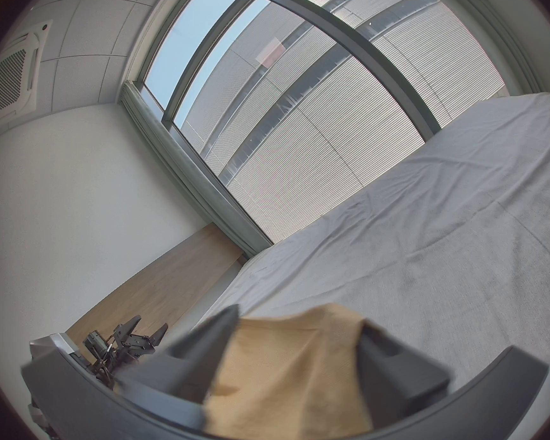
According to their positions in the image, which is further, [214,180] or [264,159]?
[214,180]

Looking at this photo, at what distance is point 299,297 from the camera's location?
0.425 m

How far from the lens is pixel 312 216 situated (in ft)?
3.867

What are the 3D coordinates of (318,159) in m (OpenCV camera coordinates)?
(0.277, -0.395, 1.011)

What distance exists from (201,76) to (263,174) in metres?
1.077

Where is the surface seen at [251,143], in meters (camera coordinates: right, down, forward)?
(-0.180, -0.569, 1.158)

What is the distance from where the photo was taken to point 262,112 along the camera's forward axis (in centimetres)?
103.0

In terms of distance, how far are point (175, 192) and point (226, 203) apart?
57.2 cm

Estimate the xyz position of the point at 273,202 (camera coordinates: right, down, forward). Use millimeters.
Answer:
(-11, -131, 1272)

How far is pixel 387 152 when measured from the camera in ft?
2.696

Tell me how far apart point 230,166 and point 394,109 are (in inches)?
48.91

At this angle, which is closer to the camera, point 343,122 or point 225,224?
point 343,122

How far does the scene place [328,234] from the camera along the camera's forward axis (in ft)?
2.124

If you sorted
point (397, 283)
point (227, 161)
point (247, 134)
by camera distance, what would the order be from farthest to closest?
point (227, 161) → point (247, 134) → point (397, 283)

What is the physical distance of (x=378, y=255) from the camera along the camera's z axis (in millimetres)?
325

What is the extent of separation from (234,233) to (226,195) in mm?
334

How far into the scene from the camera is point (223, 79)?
3.370ft

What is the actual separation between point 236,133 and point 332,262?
1.170 m

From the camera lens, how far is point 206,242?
1.288 meters

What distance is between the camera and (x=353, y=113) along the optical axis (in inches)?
32.23

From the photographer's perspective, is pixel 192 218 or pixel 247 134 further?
pixel 192 218

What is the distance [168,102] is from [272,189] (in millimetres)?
1363

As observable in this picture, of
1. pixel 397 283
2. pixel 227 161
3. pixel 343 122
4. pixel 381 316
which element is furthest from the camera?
pixel 227 161
